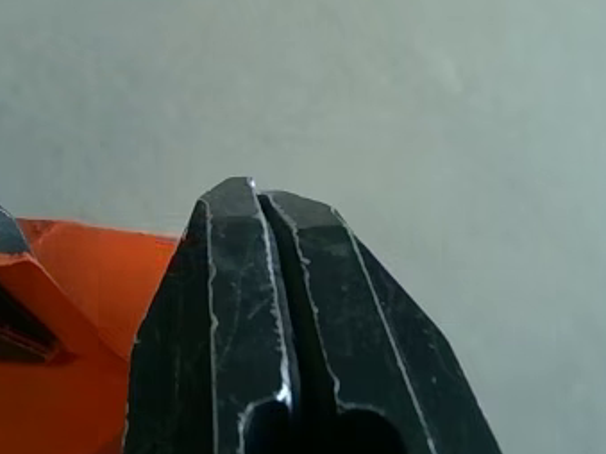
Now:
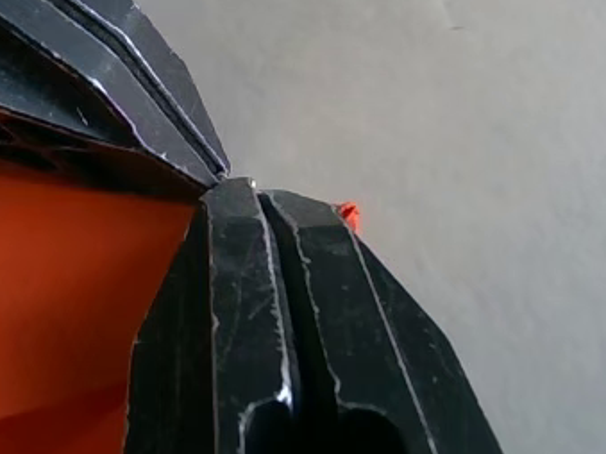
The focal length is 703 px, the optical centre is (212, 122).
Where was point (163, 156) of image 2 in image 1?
moved
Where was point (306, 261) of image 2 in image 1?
on the gripper
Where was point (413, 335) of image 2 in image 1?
on the gripper
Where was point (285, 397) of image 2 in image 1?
on the gripper
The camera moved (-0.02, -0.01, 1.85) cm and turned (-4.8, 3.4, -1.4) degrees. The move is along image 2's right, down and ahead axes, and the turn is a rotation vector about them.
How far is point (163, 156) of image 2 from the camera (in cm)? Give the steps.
Match in image 1: it moved, so can't triangulate
Depth ≈ 9.7 cm
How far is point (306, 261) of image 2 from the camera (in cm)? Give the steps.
Match in image 1: it moves with the camera, so can't triangulate
Depth ≈ 7.3 cm
